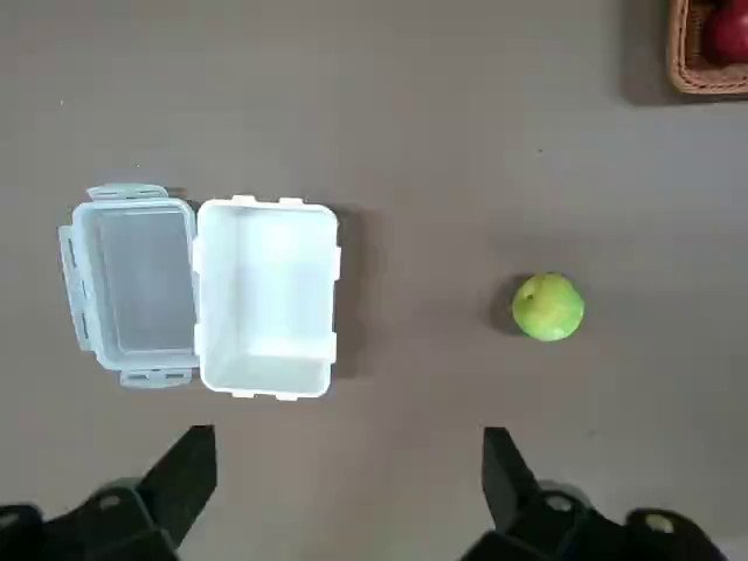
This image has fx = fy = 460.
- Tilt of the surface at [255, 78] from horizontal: 0°
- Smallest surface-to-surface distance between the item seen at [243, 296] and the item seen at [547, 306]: 0.220 metres
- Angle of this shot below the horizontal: 80°
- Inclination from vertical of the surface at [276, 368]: 8°
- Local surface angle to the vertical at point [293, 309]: 90°
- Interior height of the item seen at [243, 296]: 0.101 metres
